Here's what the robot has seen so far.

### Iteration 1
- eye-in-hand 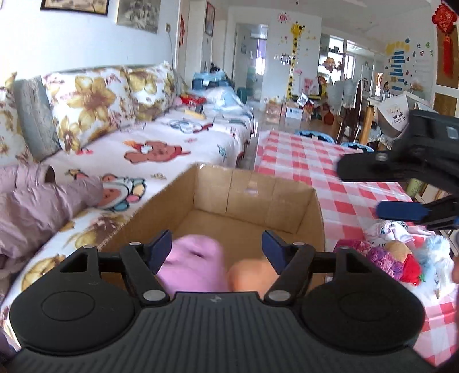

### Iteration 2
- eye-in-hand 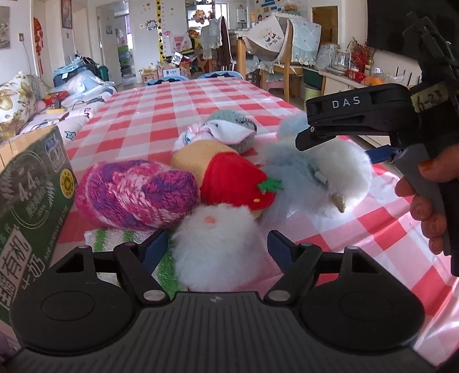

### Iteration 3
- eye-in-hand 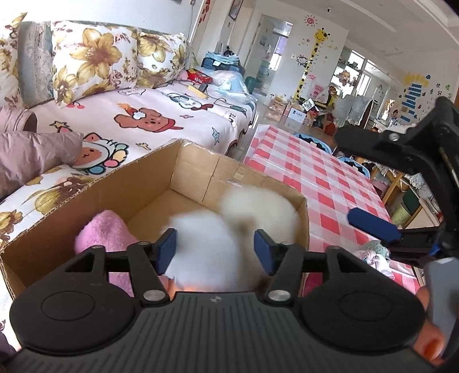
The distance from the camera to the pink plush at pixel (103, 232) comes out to 6.9 inches.
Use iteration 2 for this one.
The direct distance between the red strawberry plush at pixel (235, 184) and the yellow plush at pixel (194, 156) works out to 1.8 inches.
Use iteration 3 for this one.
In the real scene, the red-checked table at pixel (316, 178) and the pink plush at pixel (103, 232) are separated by 24.2 inches, point to point.
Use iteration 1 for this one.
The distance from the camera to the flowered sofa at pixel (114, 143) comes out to 36.7 inches.
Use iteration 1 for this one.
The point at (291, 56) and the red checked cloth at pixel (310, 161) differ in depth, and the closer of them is the red checked cloth at pixel (310, 161).
